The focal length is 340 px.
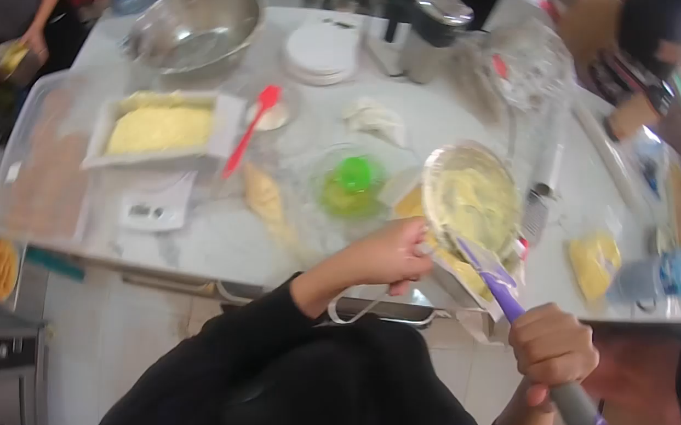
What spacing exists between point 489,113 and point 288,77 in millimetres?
411

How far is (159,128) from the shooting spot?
1.461ft

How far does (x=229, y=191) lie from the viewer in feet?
1.667

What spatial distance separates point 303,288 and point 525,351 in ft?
0.685

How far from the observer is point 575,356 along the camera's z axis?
0.571ft

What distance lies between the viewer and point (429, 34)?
0.517 m

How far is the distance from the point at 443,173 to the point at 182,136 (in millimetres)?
367

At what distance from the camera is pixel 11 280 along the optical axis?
0.655 meters

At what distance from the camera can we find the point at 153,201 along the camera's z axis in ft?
1.549

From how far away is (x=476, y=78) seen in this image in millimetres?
600

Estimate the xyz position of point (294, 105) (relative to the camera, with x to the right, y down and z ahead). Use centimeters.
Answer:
(-7.4, -18.6, 55.9)

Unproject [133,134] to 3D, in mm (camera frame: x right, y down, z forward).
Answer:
(-306, -128, 431)

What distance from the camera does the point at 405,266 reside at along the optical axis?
316 millimetres

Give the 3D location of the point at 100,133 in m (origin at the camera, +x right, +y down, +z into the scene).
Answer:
(-0.368, -0.136, 0.422)

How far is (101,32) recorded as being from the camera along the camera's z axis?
1.883 ft
